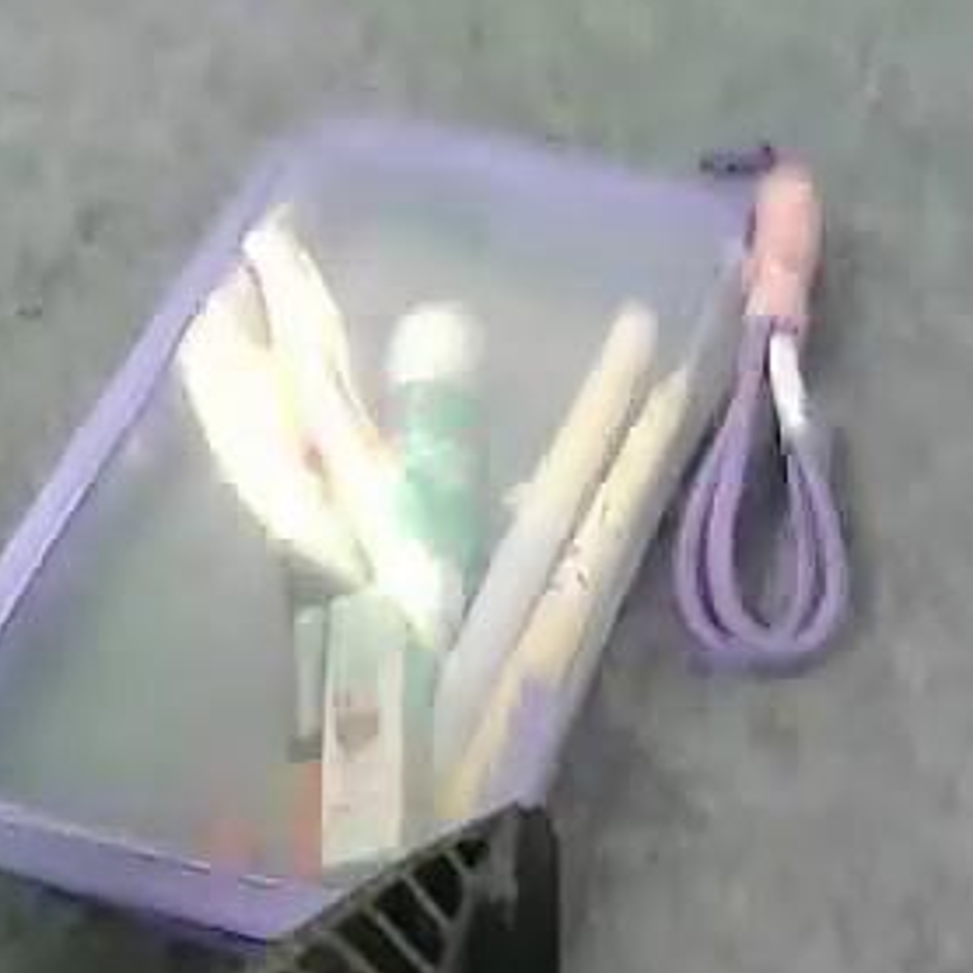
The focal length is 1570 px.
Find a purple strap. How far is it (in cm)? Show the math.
Location: (747, 642)
Edges: (687, 495), (831, 495)
Size in pixels = 831 - 687 = 144 px
True size: about 3.3 cm
Depth = focal length * true size / size in pixels = 1570 * 3.3 / 144 = 36.0 cm
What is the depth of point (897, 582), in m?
0.353
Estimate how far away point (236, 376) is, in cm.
36.4
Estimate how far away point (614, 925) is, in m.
0.301
